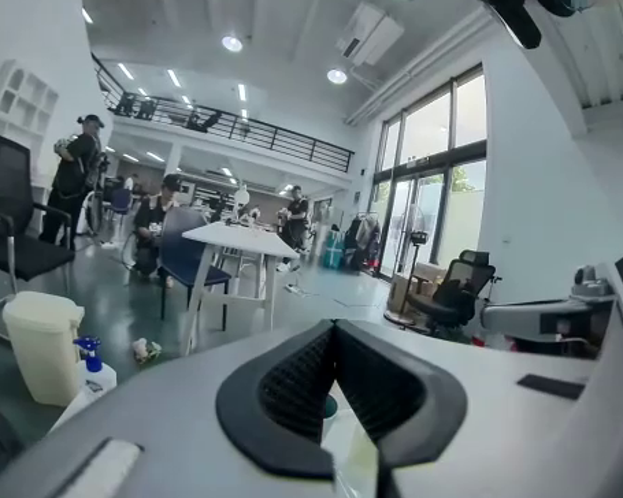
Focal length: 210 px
(1) What's nearer the camera in this picture, the surface at x=259, y=315 or the surface at x=355, y=253?
[A] the surface at x=259, y=315 [B] the surface at x=355, y=253
Solution: A
(2) Compute the depth of the surface at x=396, y=77 in camera coordinates.
[A] 164 centimetres [B] 78 centimetres [C] 344 centimetres [D] 723 centimetres
Solution: C
(3) Tell me which of the surface at x=499, y=240 and the surface at x=259, y=160 is more distant from the lens.
[A] the surface at x=499, y=240 [B] the surface at x=259, y=160
Solution: B
(4) How far back from the lens is the surface at x=438, y=270?
[A] 83 centimetres [B] 180 centimetres [C] 122 centimetres [D] 265 centimetres
Solution: D
(5) From this vantage point, how far off is the surface at x=407, y=88?
[A] 360 centimetres [B] 768 centimetres
Solution: A
